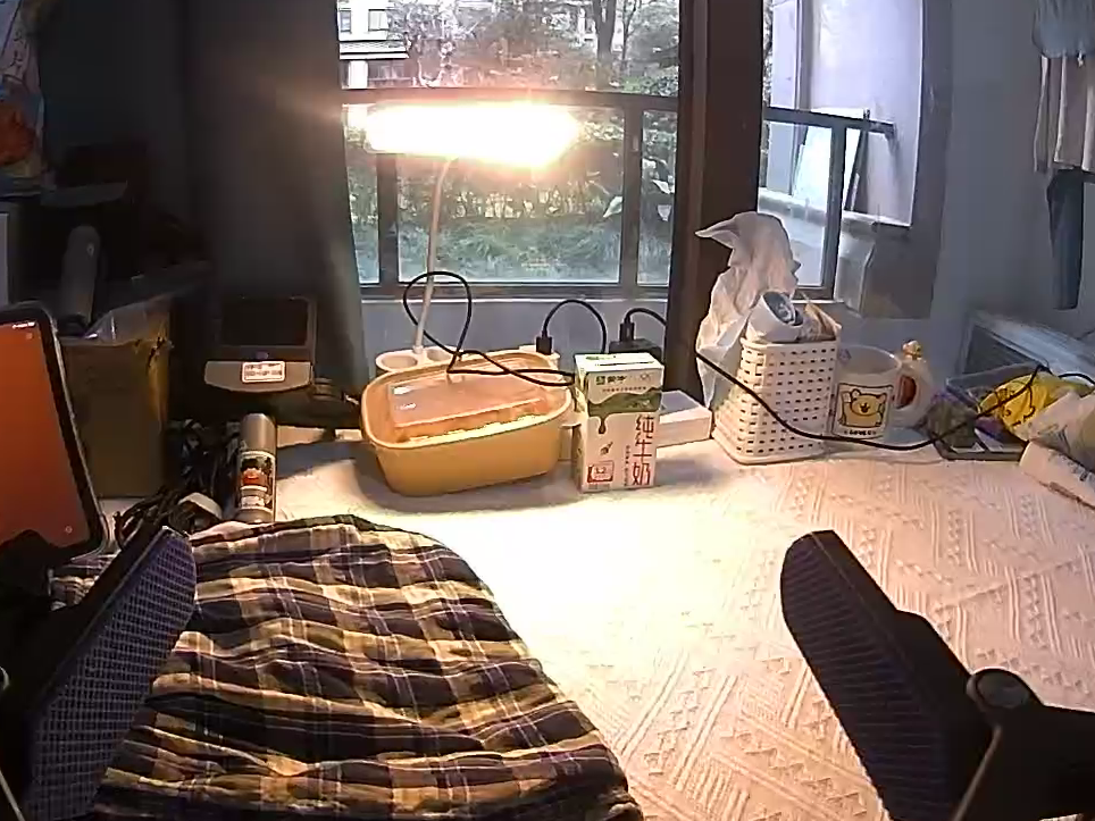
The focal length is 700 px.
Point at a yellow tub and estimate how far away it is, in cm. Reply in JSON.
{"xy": [462, 434], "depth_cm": 53.2}
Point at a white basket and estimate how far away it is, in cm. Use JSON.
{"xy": [783, 398], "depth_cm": 58.5}
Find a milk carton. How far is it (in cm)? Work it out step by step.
Location: (617, 421)
Endpoints: (617, 490), (619, 351)
Apparent size = √((619 − 617)² + (490 − 351)²) = 139 px
Physical size ≈ 11.6 cm
Depth = focal length × physical size ÷ apparent size = 700 × 11.6 ÷ 139 = 58.4 cm
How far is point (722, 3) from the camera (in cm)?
62.4
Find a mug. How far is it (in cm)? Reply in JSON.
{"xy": [870, 394], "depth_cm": 59.7}
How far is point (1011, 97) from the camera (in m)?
1.721
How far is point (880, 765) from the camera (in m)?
0.065
